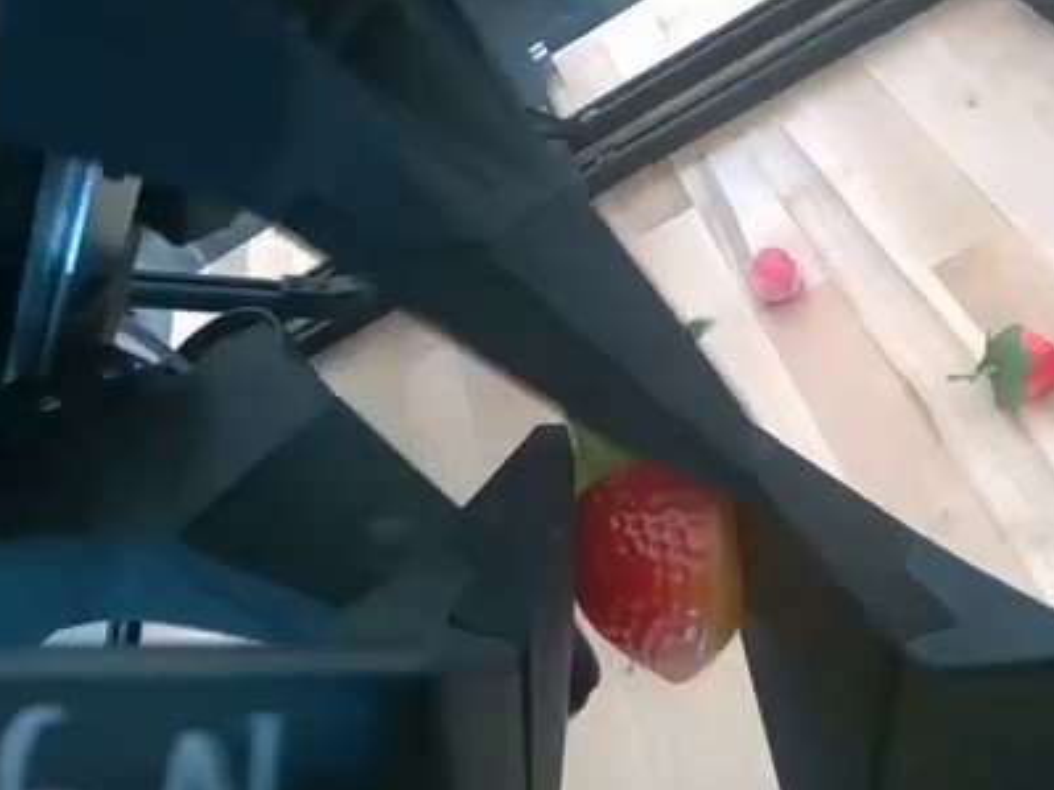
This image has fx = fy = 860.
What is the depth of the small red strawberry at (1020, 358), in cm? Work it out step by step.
Real size ~ 3.7 cm
Edge pixels: (996, 401), (1036, 333)
Size in the image = sqrt((1036 - 996)**2 + (401 - 333)**2) = 79 px
Depth = focal length * real size / size in the image = 860 * 3.7 / 79 = 40.3 cm
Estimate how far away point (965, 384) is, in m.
0.423
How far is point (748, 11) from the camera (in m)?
0.631
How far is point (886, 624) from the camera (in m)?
0.062
